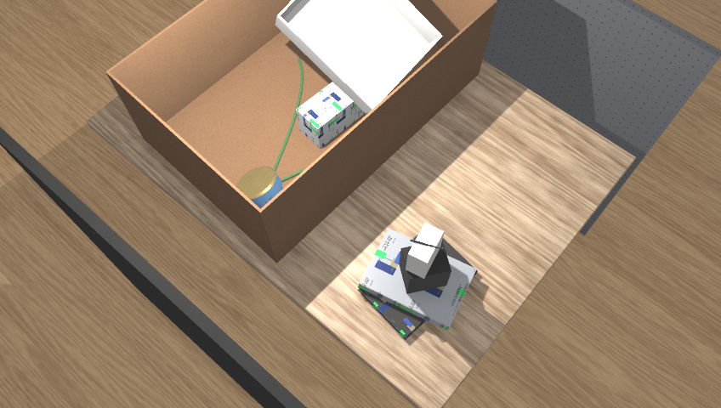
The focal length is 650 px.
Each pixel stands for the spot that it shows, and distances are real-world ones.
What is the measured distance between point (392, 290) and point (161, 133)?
0.498 m

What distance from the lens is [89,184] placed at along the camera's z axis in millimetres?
2163

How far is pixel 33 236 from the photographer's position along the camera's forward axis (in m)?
2.079

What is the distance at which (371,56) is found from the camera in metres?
1.295

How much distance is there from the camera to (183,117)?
1365 mm

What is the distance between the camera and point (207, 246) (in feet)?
6.764

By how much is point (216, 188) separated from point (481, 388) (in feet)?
3.563

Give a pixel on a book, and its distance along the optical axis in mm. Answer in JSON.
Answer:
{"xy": [420, 303], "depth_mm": 1147}

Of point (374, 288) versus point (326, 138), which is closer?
point (374, 288)

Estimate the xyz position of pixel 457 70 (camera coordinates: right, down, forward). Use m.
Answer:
(0.193, -0.265, 1.296)

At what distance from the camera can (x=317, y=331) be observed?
1.941 meters

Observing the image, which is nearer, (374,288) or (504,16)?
(374,288)

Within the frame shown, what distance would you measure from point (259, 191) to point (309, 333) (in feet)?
2.717

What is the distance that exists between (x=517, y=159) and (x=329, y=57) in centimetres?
42.8

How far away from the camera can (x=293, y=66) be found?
1422 mm

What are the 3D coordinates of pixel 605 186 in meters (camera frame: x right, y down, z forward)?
(0.485, -0.034, 1.292)

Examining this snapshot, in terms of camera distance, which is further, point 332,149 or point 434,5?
point 434,5

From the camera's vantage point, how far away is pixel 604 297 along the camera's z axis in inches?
78.05
